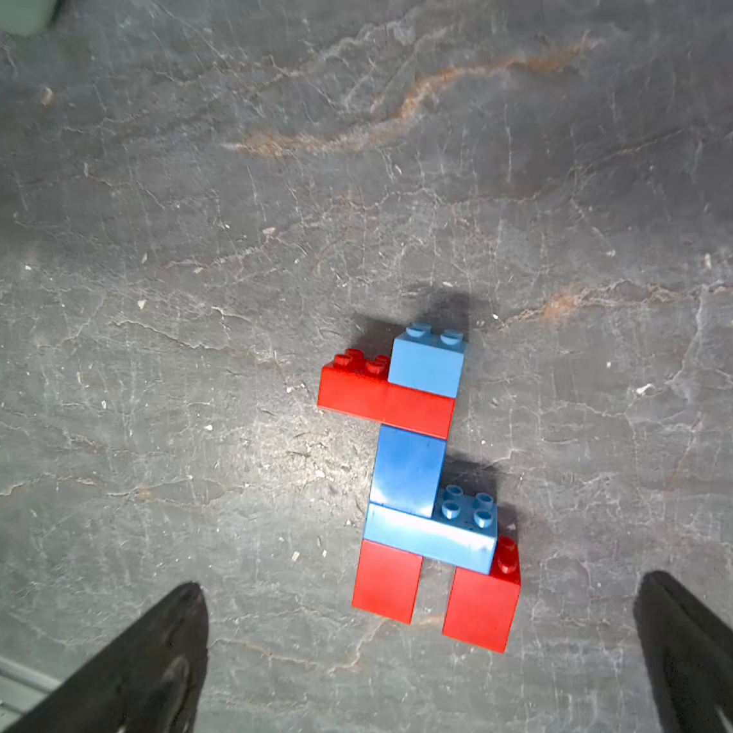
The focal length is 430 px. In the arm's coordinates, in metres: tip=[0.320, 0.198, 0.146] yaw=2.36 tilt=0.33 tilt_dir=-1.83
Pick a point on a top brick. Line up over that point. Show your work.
Top brick: pixel (428, 356)
Where the gripper would land: (463, 425)
Offset right in the picture ≈ -0.015 m
Offset up in the picture ≈ 0.039 m
Picture right, in the arm's axes = (cos(yaw), sin(yaw)) = (cos(2.36), sin(2.36)) = (-0.710, 0.704)
Picture up, in the arm's axes = (-sin(yaw), cos(yaw)) = (-0.704, -0.710)
Move = offset right × picture right + offset up × picture up = -0.015 × (-0.710, 0.704) + 0.039 × (-0.704, -0.710) = (-0.017, -0.038) m
Goal = tip + move = (0.320, 0.198) + (-0.017, -0.038) = (0.303, 0.160) m
Distance to move = √((-0.017)² + (-0.038)²) = 0.042 m
Lined up before moving (within 0.02 m)? 0.042 ≥ 0.02, so no
